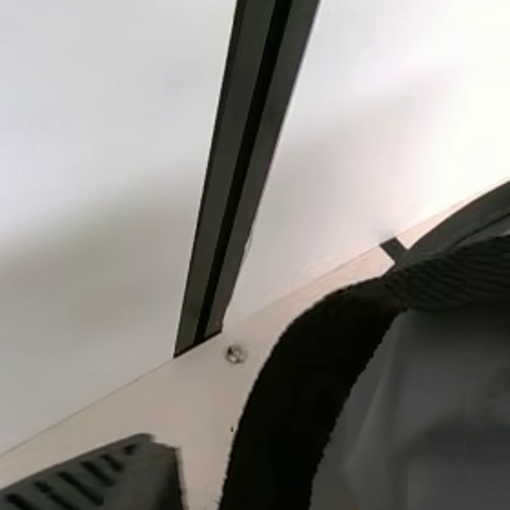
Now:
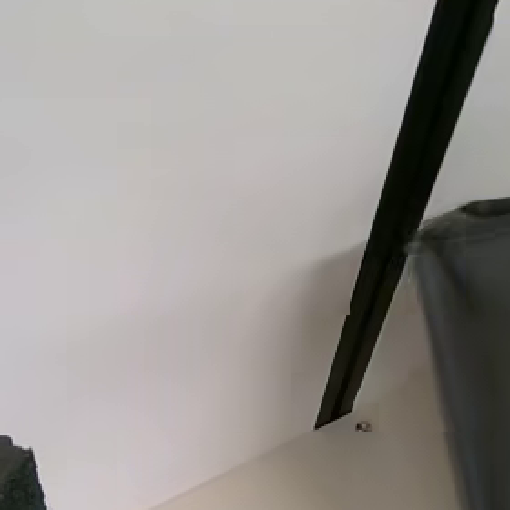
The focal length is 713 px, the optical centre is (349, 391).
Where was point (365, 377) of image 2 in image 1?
[234, 292]
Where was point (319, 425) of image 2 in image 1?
[181, 351]
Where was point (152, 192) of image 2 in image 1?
out of view
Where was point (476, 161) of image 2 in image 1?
out of view
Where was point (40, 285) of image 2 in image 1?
out of view
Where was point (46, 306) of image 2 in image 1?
out of view
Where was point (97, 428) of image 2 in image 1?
out of view
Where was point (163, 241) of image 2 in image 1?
out of view
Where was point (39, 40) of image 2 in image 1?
out of view
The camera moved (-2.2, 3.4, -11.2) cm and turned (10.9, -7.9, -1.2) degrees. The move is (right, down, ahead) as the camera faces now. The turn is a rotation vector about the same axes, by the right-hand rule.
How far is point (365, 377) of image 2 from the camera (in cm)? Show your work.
In image 1: (234, 292)
Lens distortion: small
With the camera's turn undone = (234, 292) rotated by (-10.9, 7.9, 1.2) degrees = (335, 428)
Parallax in y = 428 − 377 = 51 px
Pixels from centre = 428 − 391 = 37 px
Depth = (focal length × move down − pixels from centre × move ahead) ÷ parallax = (713 × 3.4 − 37 × (-11.2)) ÷ 51 = (2424.2 − (-414.4)) ÷ 51 = 2838.6 ÷ 51 = 55.7 cm
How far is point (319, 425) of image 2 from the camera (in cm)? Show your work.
In image 1: (181, 351)
Lens distortion: small
With the camera's turn undone = (181, 351) rotated by (-10.9, 7.9, 1.2) degrees = (281, 484)
Parallax in y = 484 − 425 = 59 px
Pixels from centre = 484 − 391 = 93 px
Depth = (focal length × move down − pixels from centre × move ahead) ÷ parallax = (713 × 3.4 − 93 × (-11.2)) ÷ 59 = (2424.2 − (-1041.6)) ÷ 59 = 3465.8 ÷ 59 = 58.7 cm
